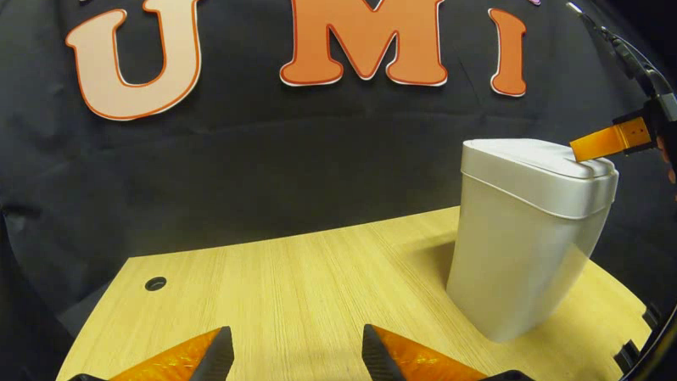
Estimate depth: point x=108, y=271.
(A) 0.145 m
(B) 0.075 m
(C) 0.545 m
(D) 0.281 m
C
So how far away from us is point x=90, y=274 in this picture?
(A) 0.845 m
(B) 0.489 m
B
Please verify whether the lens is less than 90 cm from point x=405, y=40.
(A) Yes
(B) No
A
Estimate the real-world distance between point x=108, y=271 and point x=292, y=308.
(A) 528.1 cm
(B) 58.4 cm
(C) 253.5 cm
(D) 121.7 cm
B
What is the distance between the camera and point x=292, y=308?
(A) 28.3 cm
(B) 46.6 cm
B
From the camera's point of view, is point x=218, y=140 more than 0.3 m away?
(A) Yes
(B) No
A
